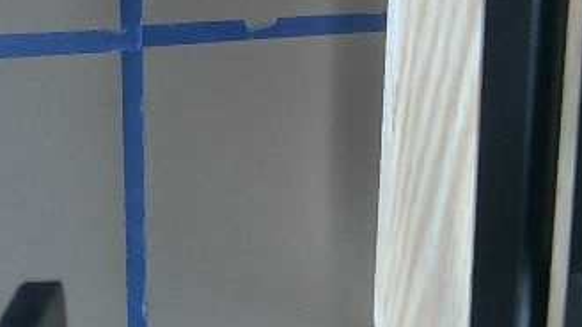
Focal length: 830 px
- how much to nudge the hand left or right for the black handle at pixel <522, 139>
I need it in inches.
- Something like 1.1 in to the right.
